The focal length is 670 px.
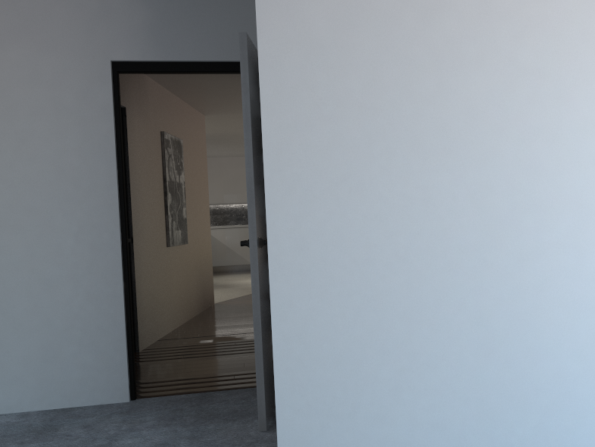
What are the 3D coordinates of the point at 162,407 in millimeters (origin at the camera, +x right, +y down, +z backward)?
(-791, 1090, -4052)

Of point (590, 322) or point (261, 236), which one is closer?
point (590, 322)

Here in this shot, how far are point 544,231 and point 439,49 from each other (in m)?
0.89

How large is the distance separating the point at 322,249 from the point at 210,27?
2.09 metres

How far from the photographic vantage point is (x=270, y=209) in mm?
2831

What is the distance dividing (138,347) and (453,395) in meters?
3.75

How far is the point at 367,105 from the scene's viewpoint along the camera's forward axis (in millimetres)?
2796

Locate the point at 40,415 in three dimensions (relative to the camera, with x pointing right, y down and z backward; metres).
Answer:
(-1.49, 1.12, -4.09)

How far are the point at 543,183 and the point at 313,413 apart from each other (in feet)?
4.53

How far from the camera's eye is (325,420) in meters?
2.82

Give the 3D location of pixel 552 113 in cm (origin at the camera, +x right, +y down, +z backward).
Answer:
(108, -47, -274)

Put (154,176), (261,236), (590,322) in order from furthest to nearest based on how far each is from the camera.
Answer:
(154,176) → (261,236) → (590,322)

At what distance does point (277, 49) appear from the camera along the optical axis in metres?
2.82

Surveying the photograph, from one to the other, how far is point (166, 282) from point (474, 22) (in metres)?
4.81

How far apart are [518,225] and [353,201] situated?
2.34 ft

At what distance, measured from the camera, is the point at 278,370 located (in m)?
2.84

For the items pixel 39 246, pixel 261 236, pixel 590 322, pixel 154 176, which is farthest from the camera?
pixel 154 176

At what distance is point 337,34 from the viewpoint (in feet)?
9.20

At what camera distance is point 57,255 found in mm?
4218

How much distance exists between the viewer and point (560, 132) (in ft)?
8.98

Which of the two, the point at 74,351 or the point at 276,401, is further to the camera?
the point at 74,351

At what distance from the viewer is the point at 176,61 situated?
4298 mm
